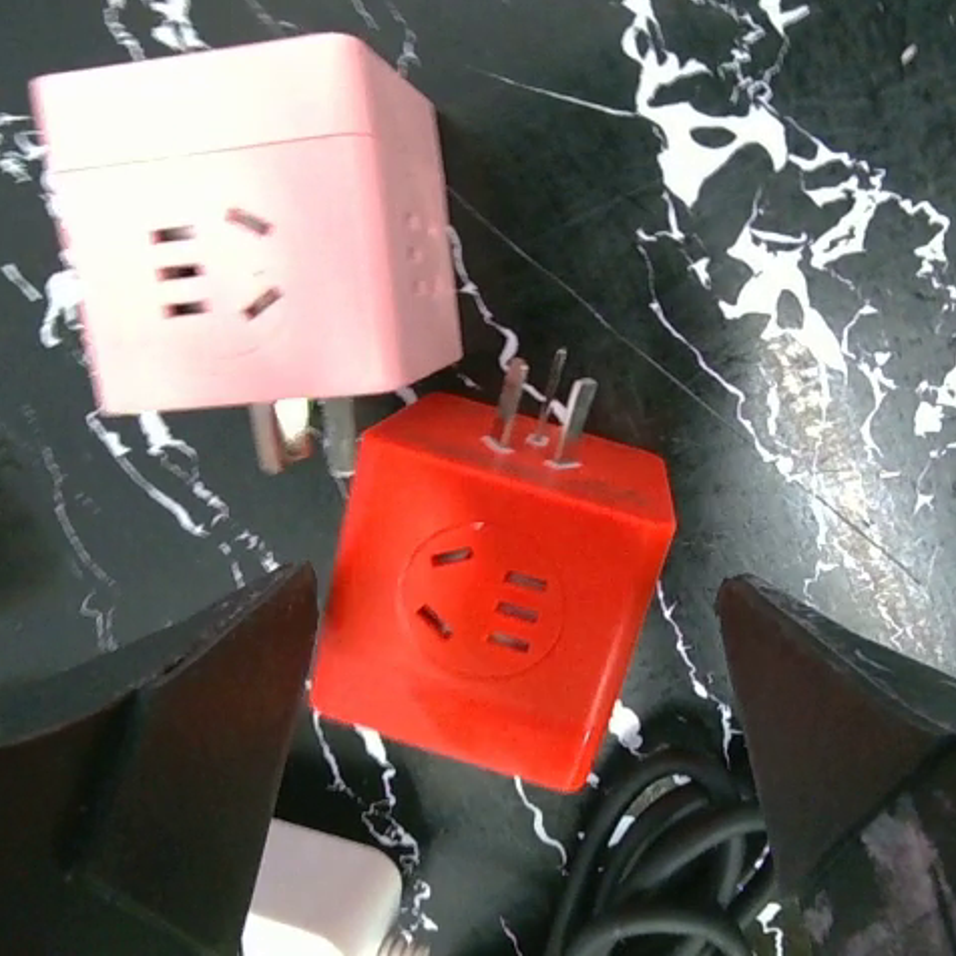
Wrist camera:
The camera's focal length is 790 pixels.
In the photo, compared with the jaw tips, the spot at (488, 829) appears lower.
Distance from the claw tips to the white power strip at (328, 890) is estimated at 10.7 centimetres.
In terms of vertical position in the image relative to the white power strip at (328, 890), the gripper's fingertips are further up.
